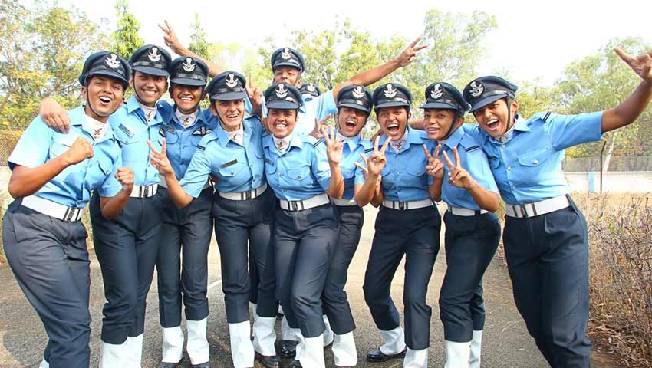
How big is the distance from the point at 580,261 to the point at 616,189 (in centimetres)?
2047

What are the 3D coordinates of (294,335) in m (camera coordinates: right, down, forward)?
(-0.31, 1.49, 4.28)

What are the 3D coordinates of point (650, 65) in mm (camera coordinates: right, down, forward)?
(1979, -722, 2652)

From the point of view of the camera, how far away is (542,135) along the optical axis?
3129mm

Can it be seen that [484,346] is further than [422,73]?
No

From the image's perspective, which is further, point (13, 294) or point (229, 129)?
point (13, 294)

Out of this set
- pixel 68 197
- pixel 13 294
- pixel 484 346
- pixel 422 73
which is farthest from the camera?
pixel 422 73

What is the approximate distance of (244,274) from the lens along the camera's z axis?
3.85 metres

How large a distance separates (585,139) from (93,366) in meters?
4.35

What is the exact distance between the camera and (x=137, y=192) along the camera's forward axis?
3506 millimetres

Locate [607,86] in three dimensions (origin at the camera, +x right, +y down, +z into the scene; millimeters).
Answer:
(25363, -8824, 39281)

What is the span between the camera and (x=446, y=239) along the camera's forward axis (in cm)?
372

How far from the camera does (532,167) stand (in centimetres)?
309

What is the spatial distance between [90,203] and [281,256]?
1604mm

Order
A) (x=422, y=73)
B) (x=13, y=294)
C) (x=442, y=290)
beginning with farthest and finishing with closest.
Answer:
1. (x=422, y=73)
2. (x=13, y=294)
3. (x=442, y=290)

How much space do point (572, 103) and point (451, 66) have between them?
12061mm

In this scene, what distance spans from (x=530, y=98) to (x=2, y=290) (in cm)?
1500

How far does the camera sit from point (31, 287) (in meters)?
2.70

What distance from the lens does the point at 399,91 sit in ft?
12.3

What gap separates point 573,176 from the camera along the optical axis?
2286 centimetres

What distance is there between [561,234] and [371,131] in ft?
92.5

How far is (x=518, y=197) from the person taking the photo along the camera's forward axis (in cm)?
315
